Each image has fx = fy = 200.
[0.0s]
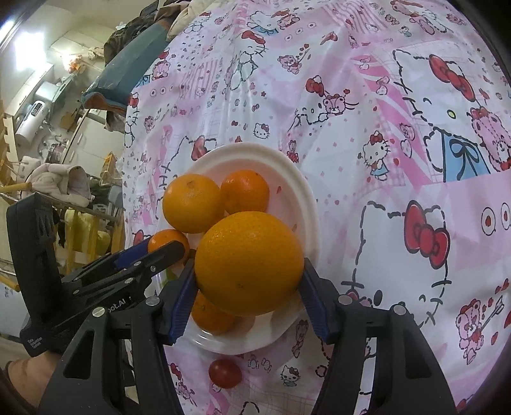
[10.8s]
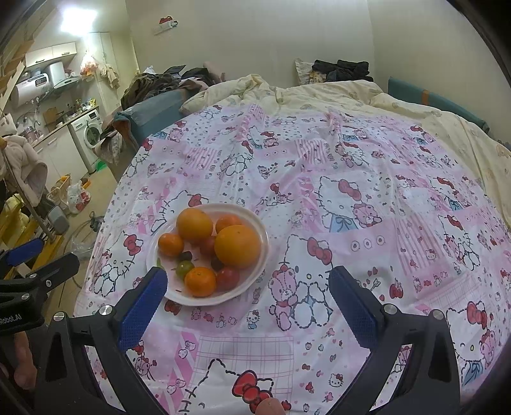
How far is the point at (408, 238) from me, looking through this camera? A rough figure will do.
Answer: approx. 24cm
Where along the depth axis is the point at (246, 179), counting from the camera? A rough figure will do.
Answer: approx. 41cm
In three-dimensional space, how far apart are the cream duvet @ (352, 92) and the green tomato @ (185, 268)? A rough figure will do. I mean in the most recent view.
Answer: approx. 130cm
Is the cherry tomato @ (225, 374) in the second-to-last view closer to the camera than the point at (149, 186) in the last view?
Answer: yes
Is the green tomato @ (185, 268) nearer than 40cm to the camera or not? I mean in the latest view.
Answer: yes
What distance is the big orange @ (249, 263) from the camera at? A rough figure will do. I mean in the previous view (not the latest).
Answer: approx. 9cm
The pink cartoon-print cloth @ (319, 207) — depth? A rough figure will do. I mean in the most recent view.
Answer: approx. 33cm
